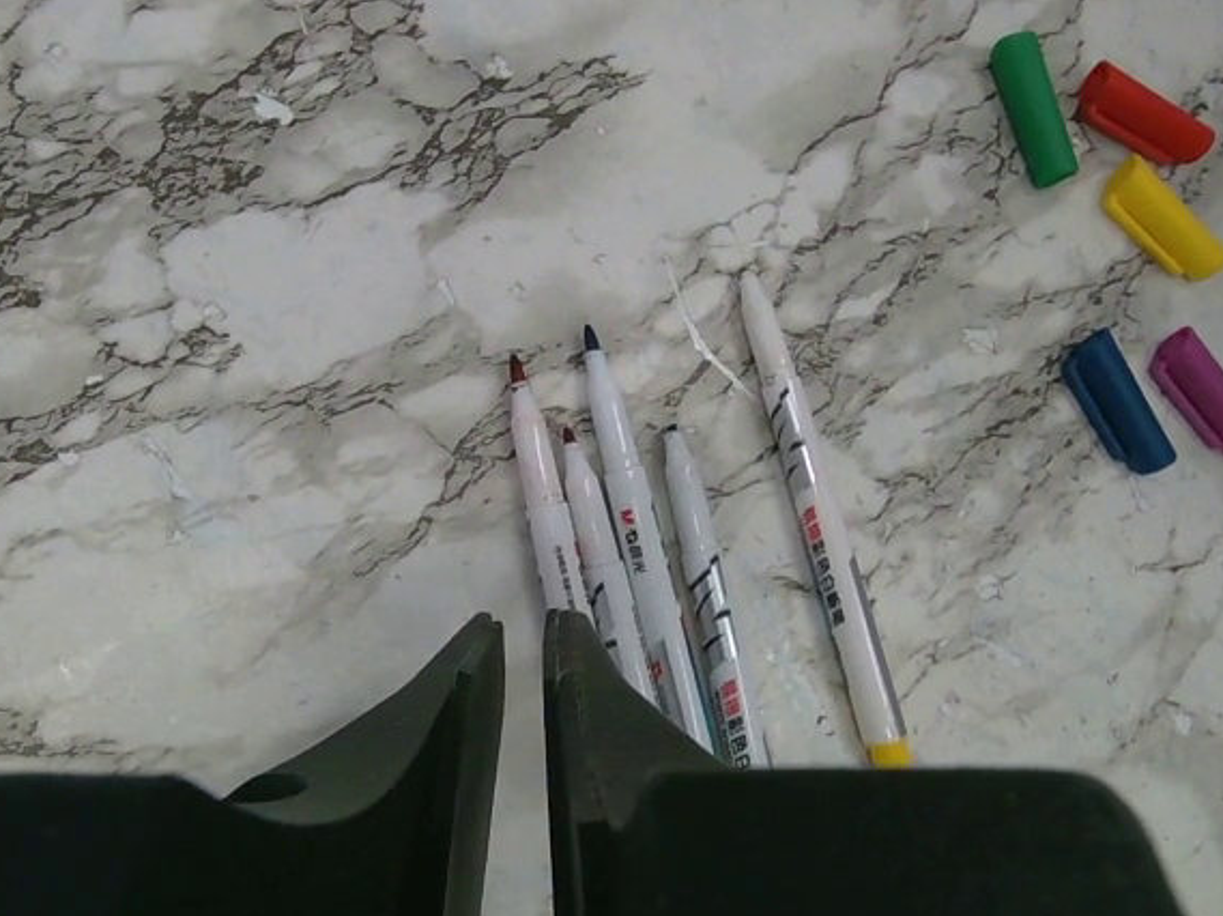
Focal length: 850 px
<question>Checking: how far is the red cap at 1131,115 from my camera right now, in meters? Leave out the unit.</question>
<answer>0.240</answer>
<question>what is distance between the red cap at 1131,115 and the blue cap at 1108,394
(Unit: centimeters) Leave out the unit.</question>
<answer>8.4</answer>
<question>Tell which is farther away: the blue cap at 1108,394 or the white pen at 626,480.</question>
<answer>blue cap</answer>
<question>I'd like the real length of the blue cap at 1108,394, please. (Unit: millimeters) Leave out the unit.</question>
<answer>40</answer>
